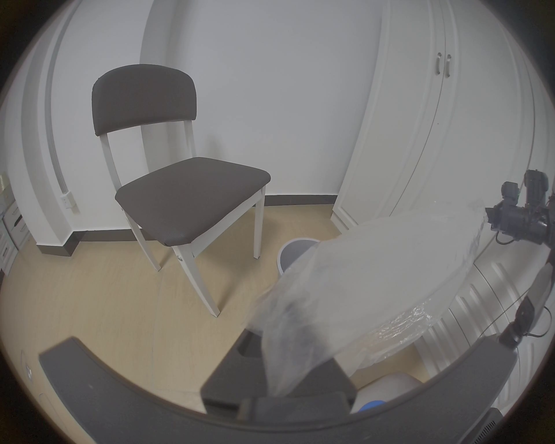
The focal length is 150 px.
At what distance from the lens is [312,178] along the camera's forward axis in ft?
3.555

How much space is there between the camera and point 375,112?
57.8 centimetres

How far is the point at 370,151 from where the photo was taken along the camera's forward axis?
2.183 feet

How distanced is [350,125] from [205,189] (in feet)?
3.450

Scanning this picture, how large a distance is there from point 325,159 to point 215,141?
2.436 feet

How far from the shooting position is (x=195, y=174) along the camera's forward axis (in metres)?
0.410

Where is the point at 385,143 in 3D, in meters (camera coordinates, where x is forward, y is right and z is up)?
(0.567, 0.522, 0.375)

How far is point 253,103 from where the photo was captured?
0.673 metres

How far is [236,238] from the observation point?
32.65 inches

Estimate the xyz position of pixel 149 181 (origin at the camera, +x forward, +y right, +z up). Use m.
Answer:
(0.347, -0.372, 0.118)

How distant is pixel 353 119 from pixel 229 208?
106.6cm

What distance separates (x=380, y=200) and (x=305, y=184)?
571 mm

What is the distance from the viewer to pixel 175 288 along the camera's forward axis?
53.6 centimetres

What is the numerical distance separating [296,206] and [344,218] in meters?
0.394

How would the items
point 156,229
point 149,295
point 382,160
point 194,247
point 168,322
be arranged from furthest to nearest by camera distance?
point 382,160 > point 149,295 > point 168,322 > point 194,247 > point 156,229

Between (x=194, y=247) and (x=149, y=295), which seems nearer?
(x=194, y=247)

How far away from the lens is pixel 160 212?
0.252 m

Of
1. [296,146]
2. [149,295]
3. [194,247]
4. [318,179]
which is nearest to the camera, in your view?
[194,247]

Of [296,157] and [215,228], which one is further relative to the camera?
[296,157]

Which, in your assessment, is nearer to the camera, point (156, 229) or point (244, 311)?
point (156, 229)

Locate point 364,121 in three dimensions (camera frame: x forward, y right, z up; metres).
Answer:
(0.661, 0.487, 0.558)

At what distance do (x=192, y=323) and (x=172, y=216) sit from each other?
45.6cm

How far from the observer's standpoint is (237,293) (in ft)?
1.896
